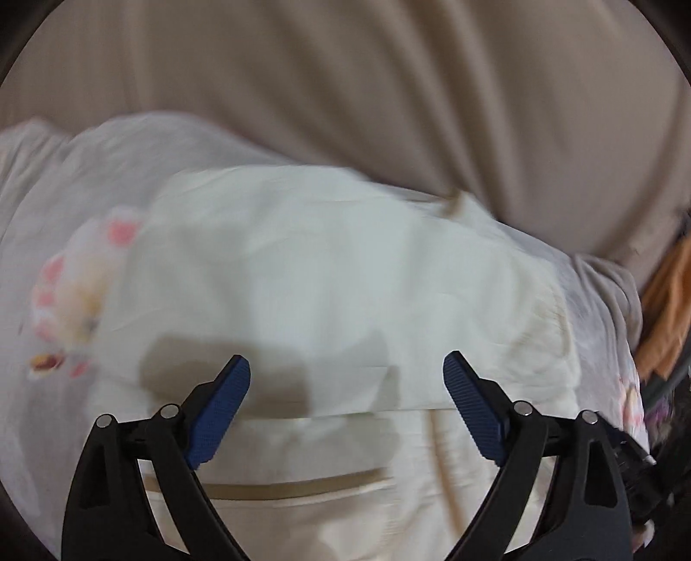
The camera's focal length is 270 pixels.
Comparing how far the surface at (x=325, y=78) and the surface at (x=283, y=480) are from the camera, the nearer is the surface at (x=283, y=480).
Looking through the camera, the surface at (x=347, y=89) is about 265 millimeters away.
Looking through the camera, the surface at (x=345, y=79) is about 252 millimeters away.
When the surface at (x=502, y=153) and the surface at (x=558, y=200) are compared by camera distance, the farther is the surface at (x=558, y=200).
